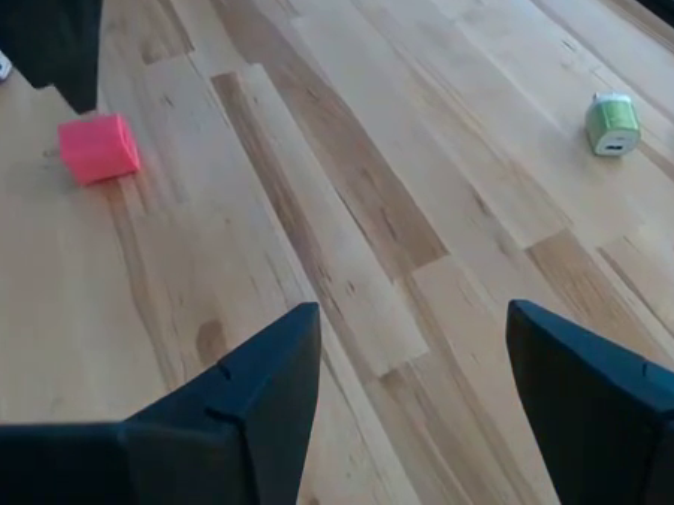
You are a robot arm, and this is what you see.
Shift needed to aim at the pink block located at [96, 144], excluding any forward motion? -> 19.7cm to the left and 0.0cm up.
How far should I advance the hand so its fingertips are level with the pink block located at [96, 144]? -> 22.2cm.
